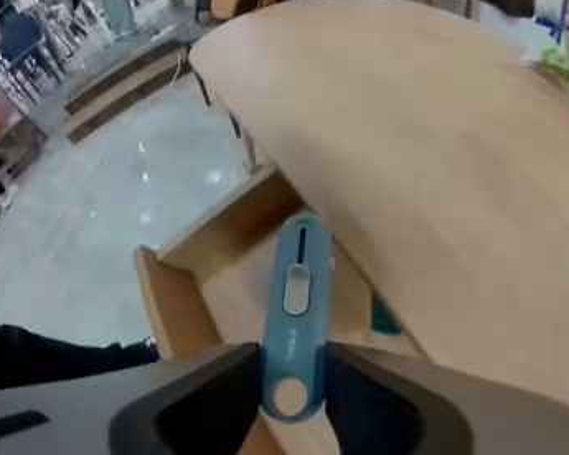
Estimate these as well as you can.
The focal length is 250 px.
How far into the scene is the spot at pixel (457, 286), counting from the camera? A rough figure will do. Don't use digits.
Fourteen centimetres.
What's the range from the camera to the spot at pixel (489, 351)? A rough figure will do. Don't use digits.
Twelve centimetres.
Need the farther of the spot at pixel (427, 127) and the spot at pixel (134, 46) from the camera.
The spot at pixel (134, 46).
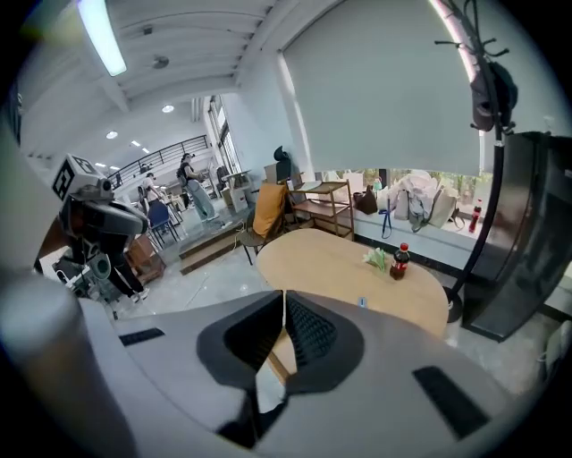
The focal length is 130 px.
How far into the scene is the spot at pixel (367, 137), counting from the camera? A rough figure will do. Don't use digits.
One hundred one centimetres.
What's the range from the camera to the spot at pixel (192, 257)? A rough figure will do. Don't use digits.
One hundred seventy-eight centimetres.
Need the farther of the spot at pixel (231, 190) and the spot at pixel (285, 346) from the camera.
The spot at pixel (231, 190).
